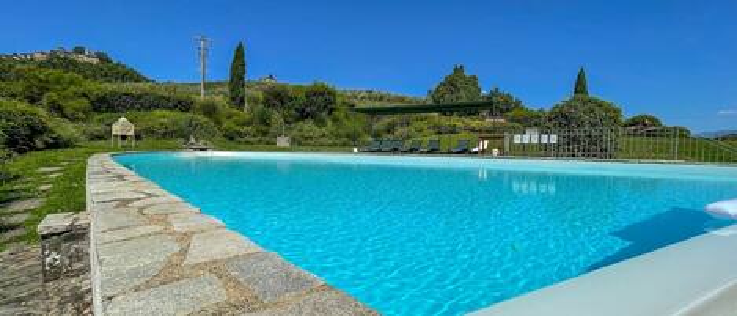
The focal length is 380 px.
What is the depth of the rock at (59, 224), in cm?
255.0
